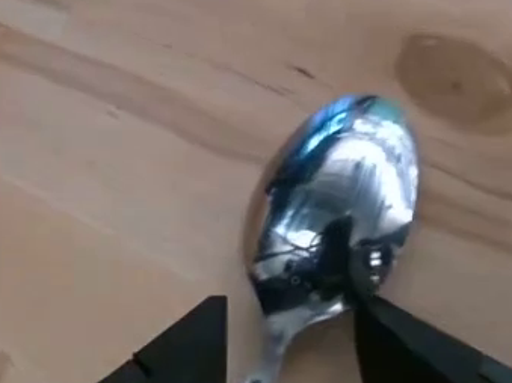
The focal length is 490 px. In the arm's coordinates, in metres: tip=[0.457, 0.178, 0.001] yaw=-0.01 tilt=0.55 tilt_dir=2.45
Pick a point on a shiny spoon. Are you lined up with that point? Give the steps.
Shiny spoon: pixel (342, 202)
Where the gripper would land: (299, 313)
Offset right in the picture ≈ 0.011 m
Offset up in the picture ≈ 0.024 m
Picture right, in the arm's axes = (cos(yaw), sin(yaw)) = (cos(-0.01), sin(-0.01)) = (1.000, -0.010)
Picture up, in the arm's axes = (-sin(yaw), cos(yaw)) = (0.010, 1.000)
Move = offset right × picture right + offset up × picture up = 0.011 × (1.000, -0.010) + 0.024 × (0.010, 1.000) = (0.011, 0.024) m
New position = tip + move = (0.457, 0.178) + (0.011, 0.024) = (0.468, 0.202) m
Length of the move = √(0.011² + 0.024²) = 0.026 m
Lined up (within 0.02 m)? 0.026 ≥ 0.02, so no
